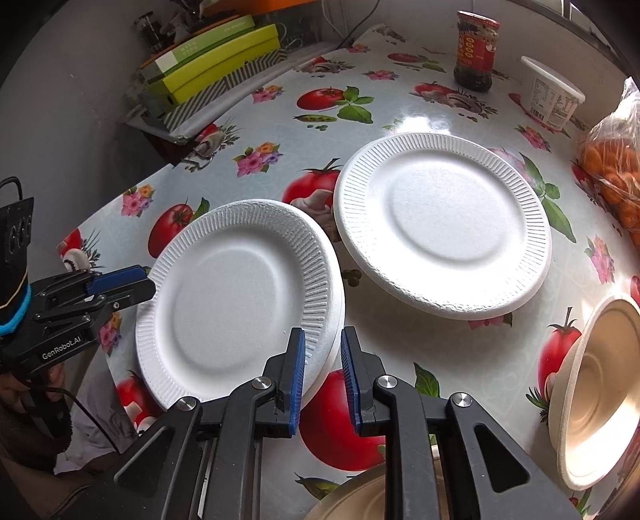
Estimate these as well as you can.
<question>What's farther from the viewpoint: the point at column 325, row 101 or the point at column 230, row 249? Return JSON.</question>
<answer>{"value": "point at column 325, row 101"}</answer>
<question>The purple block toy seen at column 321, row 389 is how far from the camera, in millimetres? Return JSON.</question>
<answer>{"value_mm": null}</answer>
<question>Give the 3D distance separating the point at column 378, row 134 and the white foam plate seen at column 232, row 296. Report lengths in millimetres. Return JSON.</question>
<answer>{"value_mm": 206}</answer>
